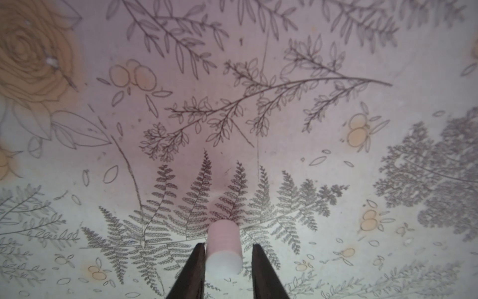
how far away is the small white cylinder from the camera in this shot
0.082 m
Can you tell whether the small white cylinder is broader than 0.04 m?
No
